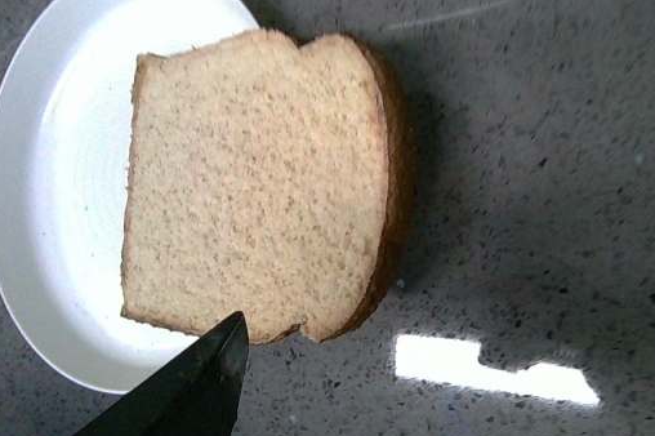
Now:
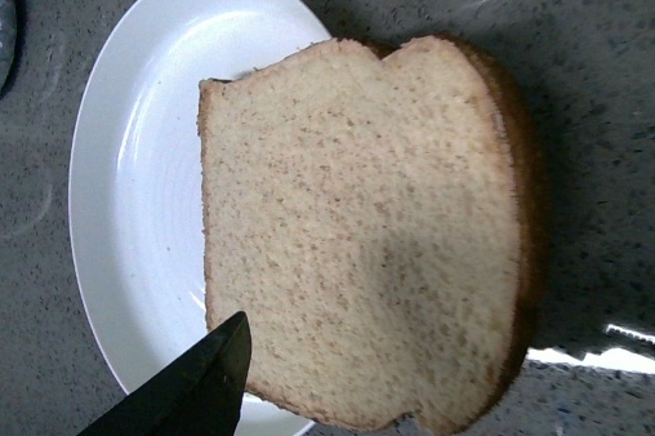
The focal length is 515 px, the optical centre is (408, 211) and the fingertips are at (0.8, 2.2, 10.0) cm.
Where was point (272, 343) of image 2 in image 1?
[185, 282]
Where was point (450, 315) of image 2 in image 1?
[335, 246]
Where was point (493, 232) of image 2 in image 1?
[370, 182]
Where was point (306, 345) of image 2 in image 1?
[215, 279]
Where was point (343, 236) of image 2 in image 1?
[256, 188]
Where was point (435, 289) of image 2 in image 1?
[325, 227]
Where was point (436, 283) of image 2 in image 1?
[326, 222]
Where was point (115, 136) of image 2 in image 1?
[41, 99]
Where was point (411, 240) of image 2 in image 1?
[310, 189]
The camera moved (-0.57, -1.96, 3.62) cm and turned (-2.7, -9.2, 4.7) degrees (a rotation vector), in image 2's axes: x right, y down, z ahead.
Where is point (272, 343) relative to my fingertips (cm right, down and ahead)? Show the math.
Same point in image 1: (185, 282)
Lens distortion: small
Without the rotation = (185, 282) rotated by (2.7, 9.2, -4.7) degrees = (284, 268)
Disparity in y = 268 - 343 = -75 px
Pixels from centre = 268 - 211 = 57 px
Depth = (focal length × move down - pixels from centre × move ahead) / disparity = (515 × (-1.96) - 57 × 3.62) / (-75) = (-1009.4 - 206.34) / (-75) = -1215.74 / (-75) = 16.2 cm
Right of the camera = (x - centre x) × depth / focal length = (272 - 408) × 16.2 / 515 = -4.3 cm
Down from the camera = (y - centre y) × depth / focal length = (343 - 211) × 16.2 / 515 = 4.2 cm
From the fingertips = (right, down, depth) - fingertips = (-4.3, 4.2, 16.2) - (0.8, 2.2, 10.0) = (-5.1, 2.0, 6.2) cm
Would the fingertips close on that exact spot? no
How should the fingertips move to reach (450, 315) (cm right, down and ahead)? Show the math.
Same point in image 1: (335, 246)
Lens distortion: small
Without the rotation = (335, 246) rotated by (2.7, 9.2, -4.7) degrees = (420, 224)
Disparity in y = 224 - 315 = -91 px
Pixels from centre = 224 - 211 = 13 px
Depth = (focal length × move down - pixels from centre × move ahead) / disparity = (515 × (-1.96) - 13 × 3.62) / (-91) = (-1009.4 - 47.06) / (-91) = -1056.46 / (-91) = 11.6 cm
Right of the camera = (x - centre x) × depth / focal length = (450 - 408) × 11.6 / 515 = 0.9 cm
Down from the camera = (y - centre y) × depth / focal length = (315 - 211) × 11.6 / 515 = 2.3 cm
From the fingertips = (right, down, depth) - fingertips = (0.9, 2.3, 11.6) - (0.8, 2.2, 10.0) = (0.1, 0.1, 1.6) cm
Would the fingertips close on that exact spot? maybe
